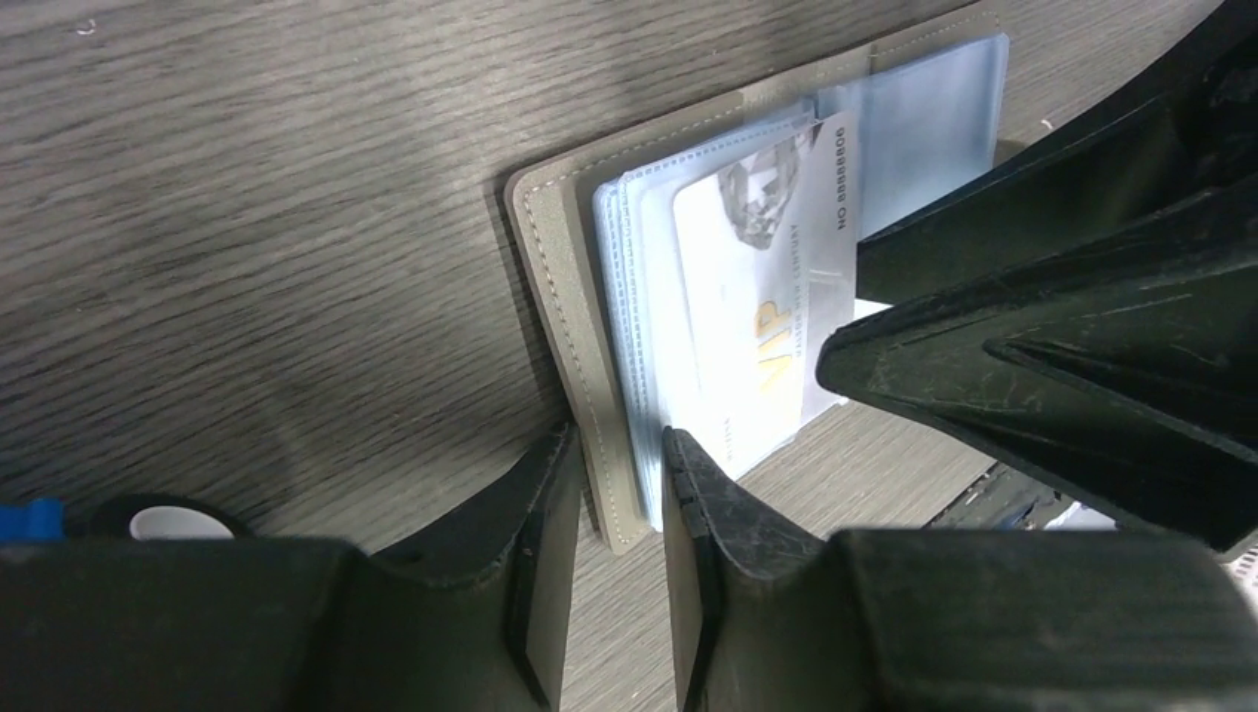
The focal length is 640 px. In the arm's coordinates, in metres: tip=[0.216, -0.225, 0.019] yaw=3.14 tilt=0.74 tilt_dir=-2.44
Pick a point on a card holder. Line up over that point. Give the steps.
Card holder: pixel (552, 189)
Spot straight below the gripper: (605, 429)
Gap right in the image ≈ -0.011 m
Gap up in the image ≈ 0.057 m
Image right, in the arm's axes = (cos(yaw), sin(yaw)) = (cos(3.14), sin(3.14)) = (-1.000, 0.002)
Image up, in the arm's axes = (-sin(yaw), cos(yaw)) = (-0.002, -1.000)
Move = gap right × image right + gap up × image up = -0.011 × (-1.000, 0.002) + 0.057 × (-0.002, -1.000) = (0.011, -0.057) m
New position = tip + move = (0.216, -0.225) + (0.011, -0.057) = (0.227, -0.282) m
Distance to move = √(0.011² + (-0.057)²) = 0.058 m
Already lined up (within 0.02 m)? 0.058 ≥ 0.02, so no
